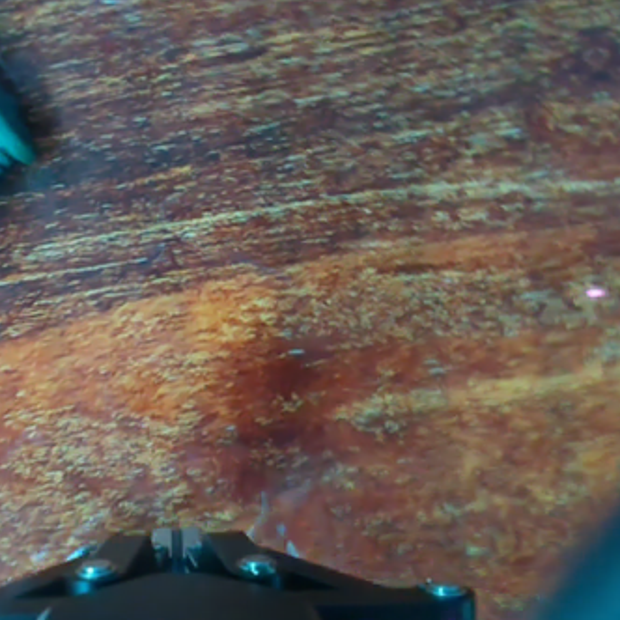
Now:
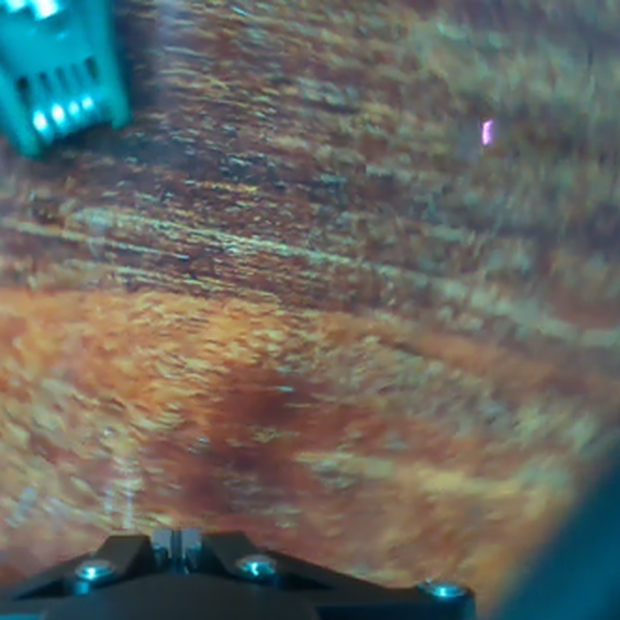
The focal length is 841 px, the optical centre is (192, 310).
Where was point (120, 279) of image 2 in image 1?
[90, 302]
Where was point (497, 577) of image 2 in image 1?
[612, 478]
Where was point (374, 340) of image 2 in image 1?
[371, 272]
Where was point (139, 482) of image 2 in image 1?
[182, 487]
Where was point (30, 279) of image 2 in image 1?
[10, 330]
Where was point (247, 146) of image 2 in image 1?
[165, 130]
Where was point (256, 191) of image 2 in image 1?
[191, 169]
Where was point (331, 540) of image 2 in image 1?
[402, 488]
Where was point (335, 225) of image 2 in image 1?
[284, 171]
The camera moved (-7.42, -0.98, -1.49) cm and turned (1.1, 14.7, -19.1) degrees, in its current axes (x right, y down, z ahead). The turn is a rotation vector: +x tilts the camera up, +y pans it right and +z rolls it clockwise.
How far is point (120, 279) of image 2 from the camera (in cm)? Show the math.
In image 1: (90, 302)
Lens distortion: small
Without the rotation = (90, 302) rotated by (-1.1, -14.7, 19.1) degrees = (-131, 245)
Parallax in x = -131 - 120 = -251 px
Pixels from centre = -131 - 192 = -323 px
Depth = (focal length * move right - pixels from centre * move ahead) / parallax = (841 * (-7.42) - (-323) * (-1.49)) / (-251) = (-6240.22 - 481.27) / (-251) = -6721.49 / (-251) = 26.8 cm
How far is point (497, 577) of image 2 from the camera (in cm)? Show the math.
In image 1: (612, 478)
Lens distortion: small
Without the rotation = (612, 478) rotated by (-1.1, -14.7, 19.1) degrees = (301, 566)
Parallax in x = 301 - 497 = -196 px
Pixels from centre = 301 - 192 = 109 px
Depth = (focal length * move right - pixels from centre * move ahead) / parallax = (841 * (-7.42) - 109 * (-1.49)) / (-196) = (-6240.22 - (-162.41)) / (-196) = -6077.81 / (-196) = 31.0 cm
